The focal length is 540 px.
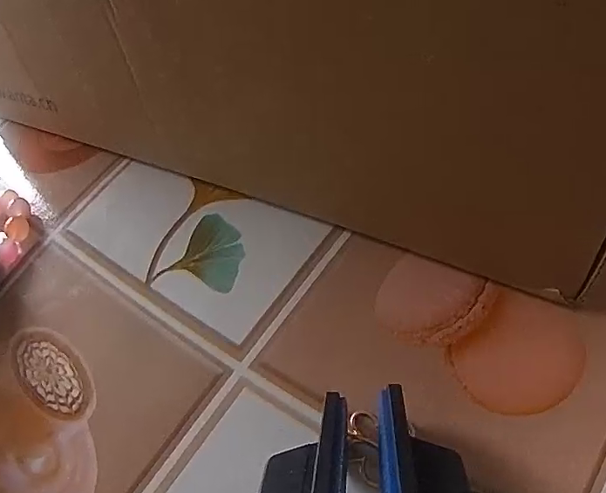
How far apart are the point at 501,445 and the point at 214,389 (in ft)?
0.249

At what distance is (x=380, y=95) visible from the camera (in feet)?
0.365

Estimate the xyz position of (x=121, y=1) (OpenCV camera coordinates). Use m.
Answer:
(-0.049, -0.065, 0.126)

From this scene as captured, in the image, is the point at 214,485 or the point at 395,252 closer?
the point at 214,485

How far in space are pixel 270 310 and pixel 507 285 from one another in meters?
0.067

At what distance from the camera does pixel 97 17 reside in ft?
0.449

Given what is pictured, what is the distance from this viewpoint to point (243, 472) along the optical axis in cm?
12.5

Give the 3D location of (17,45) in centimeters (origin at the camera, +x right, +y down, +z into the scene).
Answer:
(-11.0, -7.7, 17.4)

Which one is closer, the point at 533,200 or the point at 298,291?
the point at 533,200

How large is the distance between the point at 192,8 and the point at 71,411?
11.4 centimetres

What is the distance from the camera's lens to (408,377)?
13.3cm

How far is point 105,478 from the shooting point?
0.128 m

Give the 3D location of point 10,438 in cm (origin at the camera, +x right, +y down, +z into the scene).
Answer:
(-9.1, 5.6, 13.9)

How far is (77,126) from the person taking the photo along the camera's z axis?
0.664ft

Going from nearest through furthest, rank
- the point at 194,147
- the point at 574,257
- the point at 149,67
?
the point at 574,257
the point at 149,67
the point at 194,147

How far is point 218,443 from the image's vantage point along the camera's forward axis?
0.428 feet

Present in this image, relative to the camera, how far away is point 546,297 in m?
0.136

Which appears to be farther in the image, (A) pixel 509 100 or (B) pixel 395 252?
(B) pixel 395 252

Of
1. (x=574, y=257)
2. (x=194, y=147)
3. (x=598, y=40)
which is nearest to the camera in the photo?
(x=598, y=40)

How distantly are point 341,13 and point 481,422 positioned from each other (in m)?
0.098

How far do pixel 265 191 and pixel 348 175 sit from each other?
37mm

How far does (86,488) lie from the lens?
12.7cm

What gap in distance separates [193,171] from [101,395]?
0.081 m
